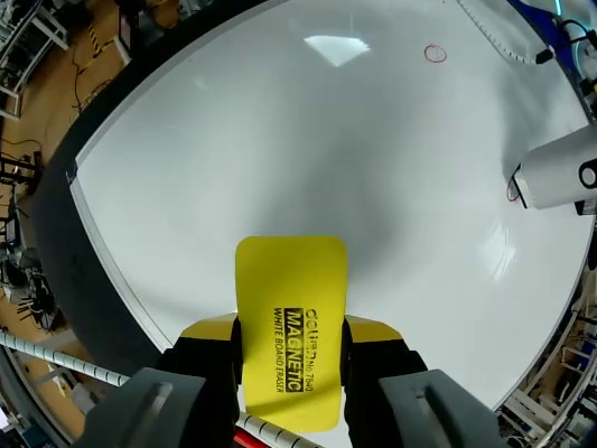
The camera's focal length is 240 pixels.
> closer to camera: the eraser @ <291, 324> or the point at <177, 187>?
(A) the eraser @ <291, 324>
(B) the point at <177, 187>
A
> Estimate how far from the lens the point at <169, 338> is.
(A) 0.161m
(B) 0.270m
A
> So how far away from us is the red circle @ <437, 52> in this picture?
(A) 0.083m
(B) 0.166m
B
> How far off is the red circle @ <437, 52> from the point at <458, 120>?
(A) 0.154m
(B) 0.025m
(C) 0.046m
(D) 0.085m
D
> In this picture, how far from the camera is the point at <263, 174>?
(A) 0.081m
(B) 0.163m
B
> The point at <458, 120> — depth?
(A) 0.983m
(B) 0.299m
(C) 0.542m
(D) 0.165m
D
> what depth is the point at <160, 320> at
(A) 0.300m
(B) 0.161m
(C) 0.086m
B
